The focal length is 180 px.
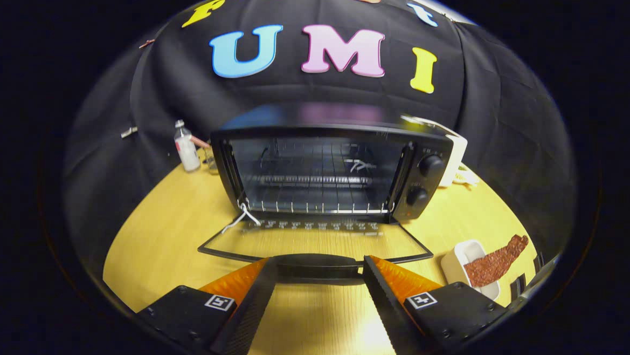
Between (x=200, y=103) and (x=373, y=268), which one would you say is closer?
(x=373, y=268)

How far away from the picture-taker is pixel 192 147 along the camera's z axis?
1.434 ft

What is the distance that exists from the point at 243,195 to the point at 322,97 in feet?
1.882

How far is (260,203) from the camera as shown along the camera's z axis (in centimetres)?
30.7

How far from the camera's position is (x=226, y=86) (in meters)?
0.569

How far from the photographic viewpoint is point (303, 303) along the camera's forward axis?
6.89 inches

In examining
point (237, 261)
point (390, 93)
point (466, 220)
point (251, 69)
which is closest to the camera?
point (237, 261)

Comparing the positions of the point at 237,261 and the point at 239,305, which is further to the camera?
the point at 237,261

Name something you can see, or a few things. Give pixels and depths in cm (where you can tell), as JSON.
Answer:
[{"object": "white dish", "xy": [466, 257]}, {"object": "small clear bottle", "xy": [186, 147]}, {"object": "white appliance", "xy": [456, 154], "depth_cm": 32.4}, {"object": "black toaster oven", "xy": [334, 170]}, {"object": "pale wooden tabletop", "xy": [151, 246]}]

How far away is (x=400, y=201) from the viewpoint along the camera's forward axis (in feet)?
0.834

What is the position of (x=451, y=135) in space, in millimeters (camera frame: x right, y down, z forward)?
(337, -129, 331)

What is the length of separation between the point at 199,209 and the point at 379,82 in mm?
819

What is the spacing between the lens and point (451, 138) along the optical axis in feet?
1.018

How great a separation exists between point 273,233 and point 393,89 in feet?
2.584

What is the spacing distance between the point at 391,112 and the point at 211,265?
1.473 ft

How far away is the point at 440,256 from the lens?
218mm

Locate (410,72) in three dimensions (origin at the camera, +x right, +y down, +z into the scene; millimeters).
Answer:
(435, -572, 582)

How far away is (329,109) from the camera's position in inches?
10.85
